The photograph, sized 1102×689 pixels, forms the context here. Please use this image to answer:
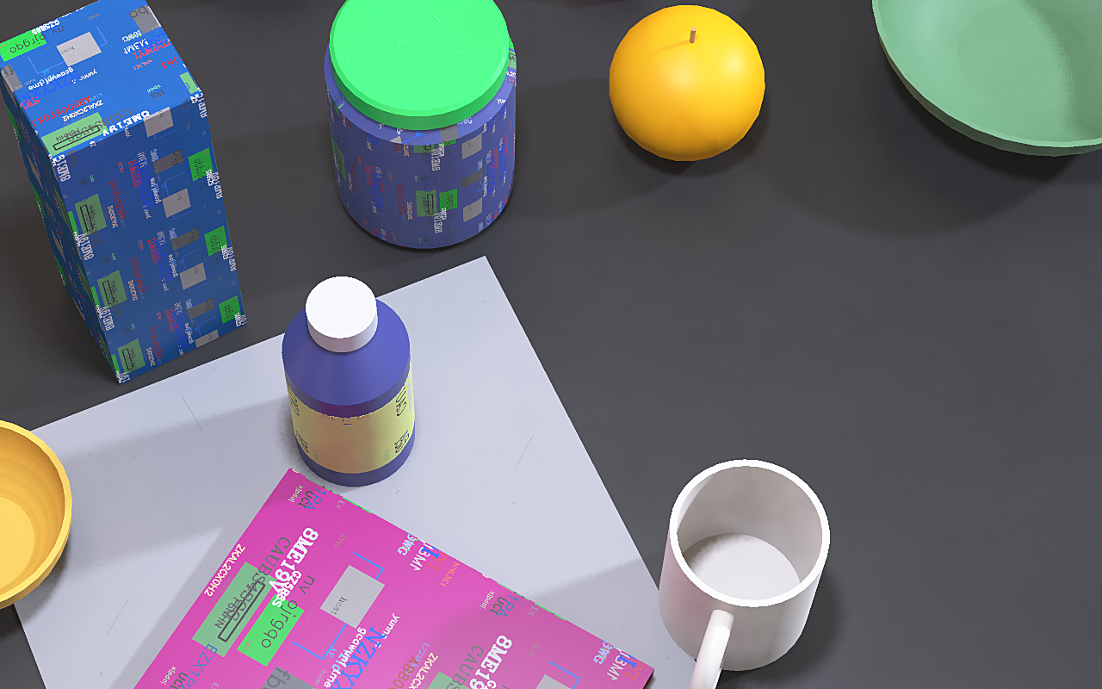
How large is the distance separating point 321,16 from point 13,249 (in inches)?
8.00

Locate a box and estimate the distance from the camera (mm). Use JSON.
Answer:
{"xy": [125, 182], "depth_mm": 981}

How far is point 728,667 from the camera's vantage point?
105.0 centimetres

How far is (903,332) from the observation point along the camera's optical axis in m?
1.139

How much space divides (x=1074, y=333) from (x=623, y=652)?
28.1cm

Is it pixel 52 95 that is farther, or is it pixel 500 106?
pixel 500 106

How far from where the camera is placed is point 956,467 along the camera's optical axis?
1105 mm

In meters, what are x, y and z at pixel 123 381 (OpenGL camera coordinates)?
(-0.203, -0.018, -1.114)

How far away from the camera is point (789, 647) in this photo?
3.463 ft

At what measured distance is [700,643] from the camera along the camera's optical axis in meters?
1.037

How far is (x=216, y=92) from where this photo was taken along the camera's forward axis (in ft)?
3.925

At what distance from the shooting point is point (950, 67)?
3.965 ft

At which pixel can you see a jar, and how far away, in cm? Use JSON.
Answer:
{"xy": [422, 117], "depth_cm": 105.4}

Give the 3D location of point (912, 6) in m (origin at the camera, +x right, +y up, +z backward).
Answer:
(0.187, 0.175, -1.212)

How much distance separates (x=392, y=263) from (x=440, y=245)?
2.6cm

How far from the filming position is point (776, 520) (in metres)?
1.054

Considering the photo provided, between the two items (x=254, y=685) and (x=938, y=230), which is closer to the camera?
(x=254, y=685)

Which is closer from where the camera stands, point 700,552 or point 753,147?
point 700,552

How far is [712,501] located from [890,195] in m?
0.220
